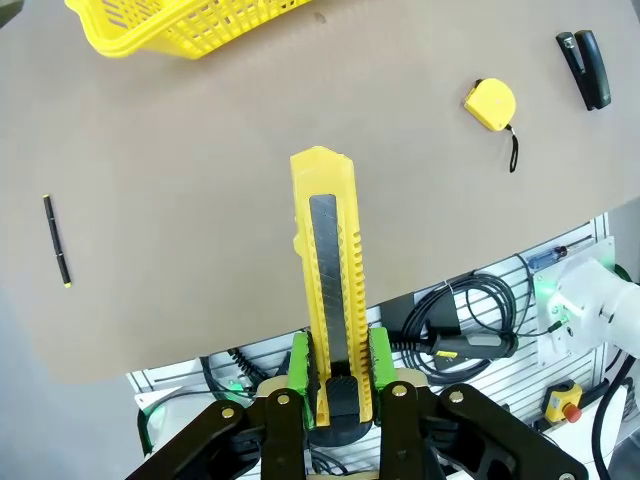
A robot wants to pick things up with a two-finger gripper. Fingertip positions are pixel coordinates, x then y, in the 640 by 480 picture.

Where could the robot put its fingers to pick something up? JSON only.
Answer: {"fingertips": [[472, 72], [503, 136]]}

